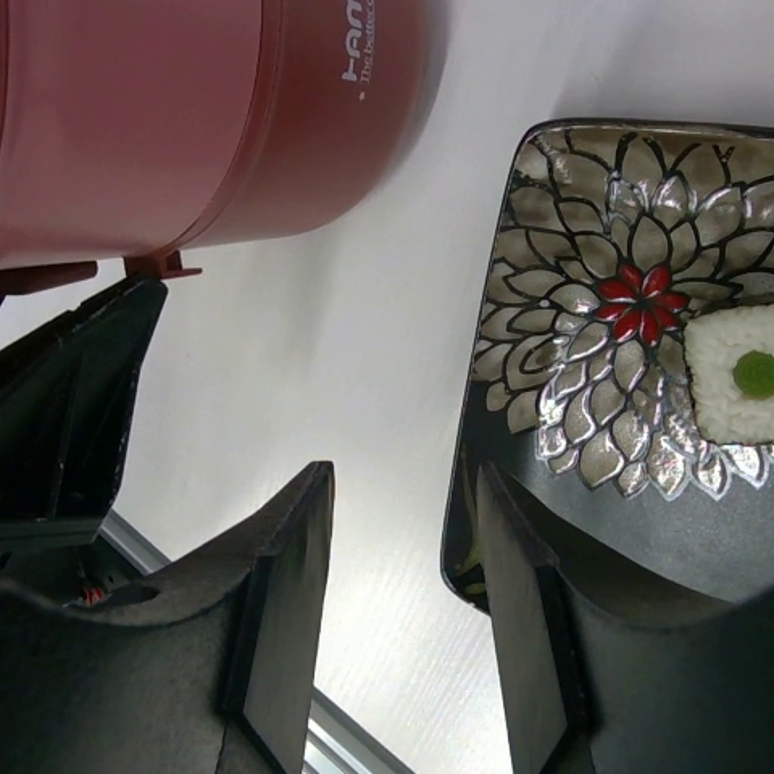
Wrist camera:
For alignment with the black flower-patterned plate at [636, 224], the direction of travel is right.
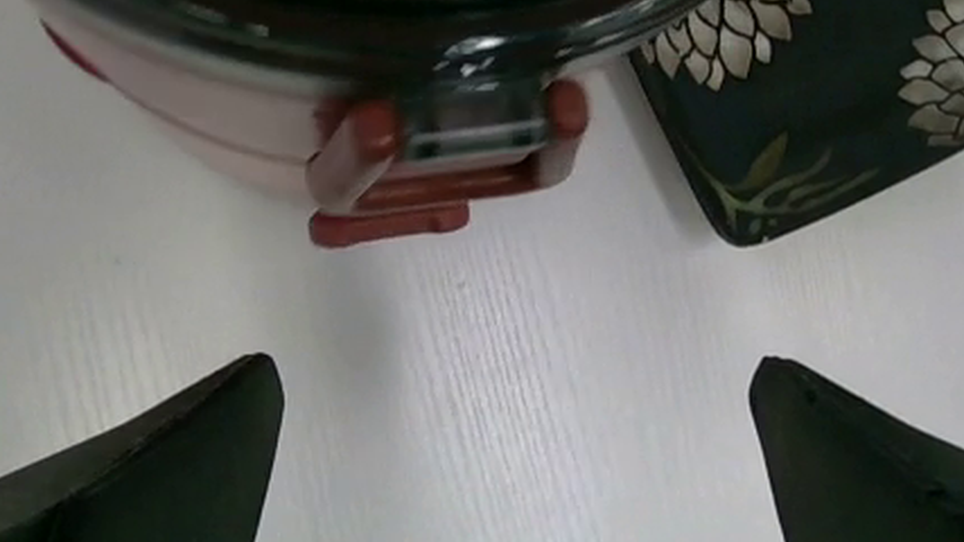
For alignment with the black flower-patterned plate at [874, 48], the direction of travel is right.
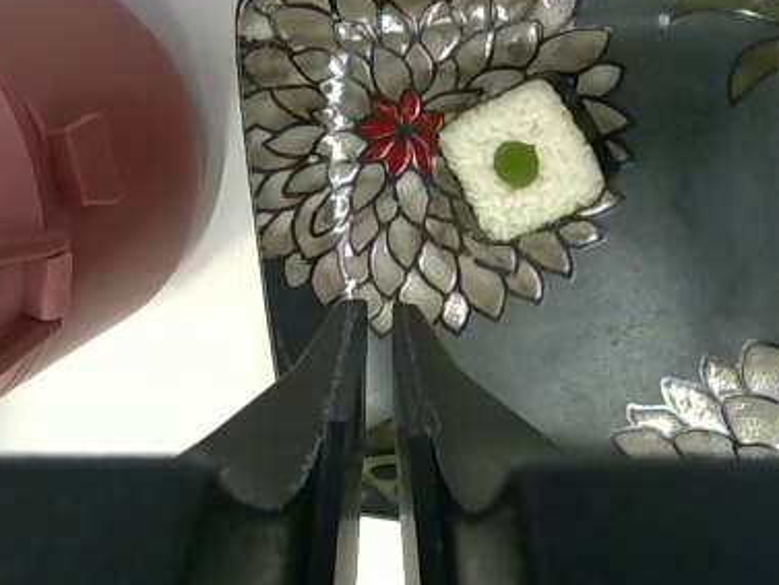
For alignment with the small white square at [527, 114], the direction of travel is right.
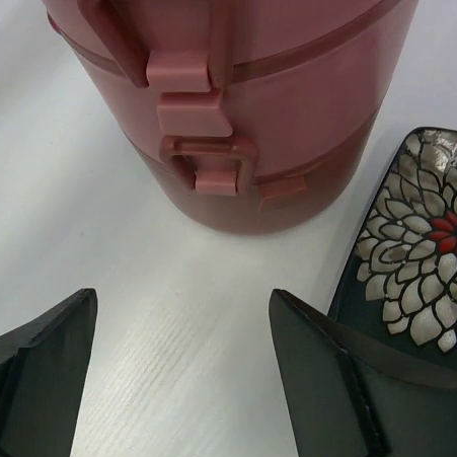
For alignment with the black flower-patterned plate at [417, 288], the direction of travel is right.
